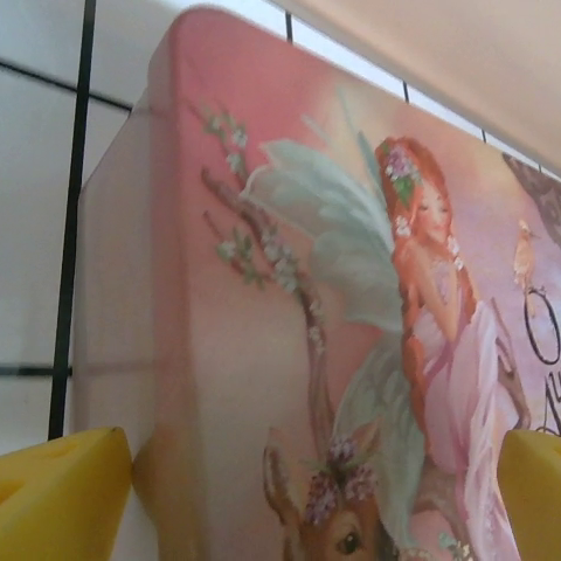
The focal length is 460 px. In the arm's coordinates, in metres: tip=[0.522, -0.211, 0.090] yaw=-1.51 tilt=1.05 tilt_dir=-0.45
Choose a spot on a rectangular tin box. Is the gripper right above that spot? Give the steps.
Rectangular tin box: pixel (323, 352)
Where the gripper would land: (315, 451)
Error right in the image ≈ -0.005 m
Error up in the image ≈ 0.018 m
Image right, in the arm's axes = (cos(yaw), sin(yaw)) = (cos(-1.51), sin(-1.51)) = (0.061, -0.998)
Image up, in the arm's axes = (-sin(yaw), cos(yaw)) = (0.998, 0.061)
Move = error right × image right + error up × image up = -0.005 × (0.061, -0.998) + 0.018 × (0.998, 0.061) = (0.018, 0.006) m
New position = tip + move = (0.522, -0.211) + (0.018, 0.006) = (0.540, -0.205) m
Distance to move = √(0.018² + 0.006²) = 0.019 m
Lined up (within 0.02 m)? 0.019 < 0.02, so yes
